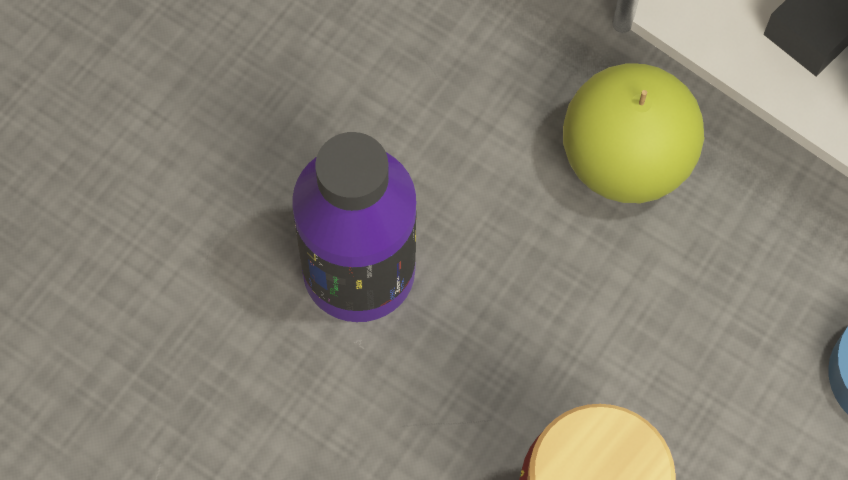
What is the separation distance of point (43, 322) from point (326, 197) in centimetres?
17.3

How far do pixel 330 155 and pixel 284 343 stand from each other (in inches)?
4.89

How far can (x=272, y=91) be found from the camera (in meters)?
0.825

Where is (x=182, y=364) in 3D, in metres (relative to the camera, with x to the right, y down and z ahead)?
(-0.112, 0.058, 0.768)

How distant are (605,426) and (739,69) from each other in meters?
0.242

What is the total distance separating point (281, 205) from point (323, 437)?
118mm

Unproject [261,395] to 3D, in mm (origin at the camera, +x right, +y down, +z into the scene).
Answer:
(-75, 71, 762)

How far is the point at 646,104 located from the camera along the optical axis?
75.5cm

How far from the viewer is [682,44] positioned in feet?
2.716

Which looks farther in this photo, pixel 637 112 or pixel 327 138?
pixel 327 138

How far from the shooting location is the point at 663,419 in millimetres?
760

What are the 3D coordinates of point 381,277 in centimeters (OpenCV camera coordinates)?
(-1.9, 1.7, 73.2)

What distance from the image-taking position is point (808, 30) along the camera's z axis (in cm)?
80.8

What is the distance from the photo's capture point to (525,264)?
78.9cm

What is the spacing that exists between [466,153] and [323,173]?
0.480 feet

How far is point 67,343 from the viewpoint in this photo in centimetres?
77.1

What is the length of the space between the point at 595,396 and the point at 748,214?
0.120 meters

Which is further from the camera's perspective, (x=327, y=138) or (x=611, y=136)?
(x=327, y=138)

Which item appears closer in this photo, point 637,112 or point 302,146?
point 637,112

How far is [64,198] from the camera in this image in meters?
0.800

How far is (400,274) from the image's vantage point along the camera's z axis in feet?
2.446
